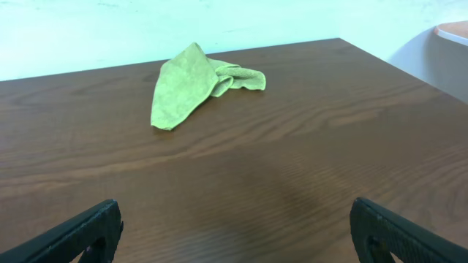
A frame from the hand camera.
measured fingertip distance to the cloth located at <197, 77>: 365 millimetres
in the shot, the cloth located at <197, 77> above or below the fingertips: above
